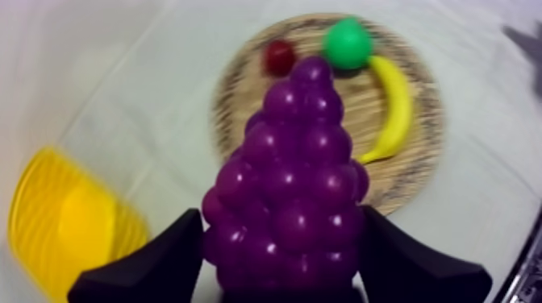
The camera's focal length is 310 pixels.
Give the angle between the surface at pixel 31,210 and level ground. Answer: ~87 deg.
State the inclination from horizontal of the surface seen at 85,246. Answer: ~2 deg.
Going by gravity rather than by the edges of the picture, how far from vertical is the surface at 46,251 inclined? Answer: ~9 deg.
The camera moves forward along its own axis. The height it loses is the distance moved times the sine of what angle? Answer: ~70 deg.
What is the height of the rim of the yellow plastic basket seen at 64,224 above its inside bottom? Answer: ~10.7 centimeters.
